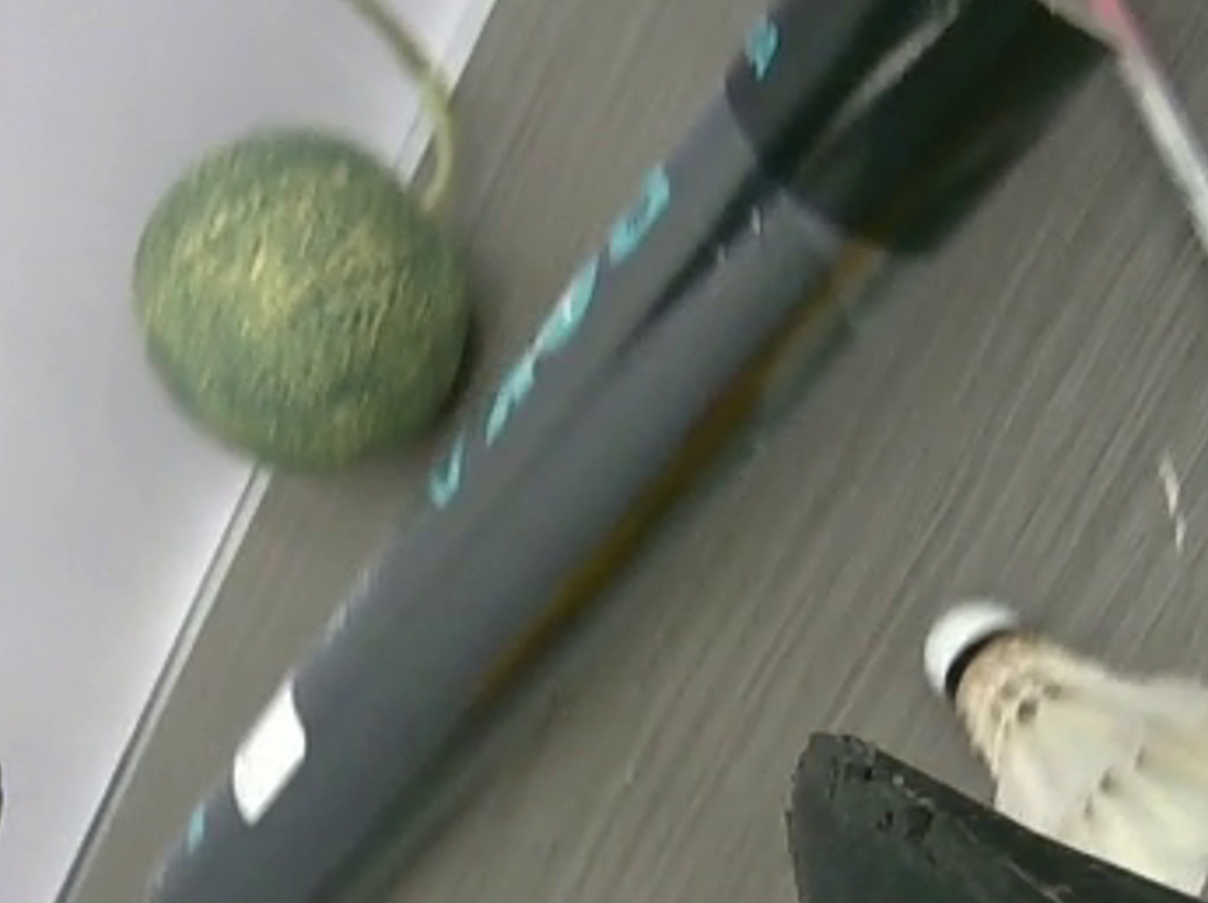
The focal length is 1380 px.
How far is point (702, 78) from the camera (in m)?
0.469
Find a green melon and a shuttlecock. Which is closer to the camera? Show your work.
Green melon: pixel (302, 292), depth ≈ 44.0 cm
Shuttlecock: pixel (1143, 771), depth ≈ 29.4 cm
Compare the depths: 29.4 < 44.0
Closer: shuttlecock
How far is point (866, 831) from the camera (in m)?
0.126
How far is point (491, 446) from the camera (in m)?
0.376
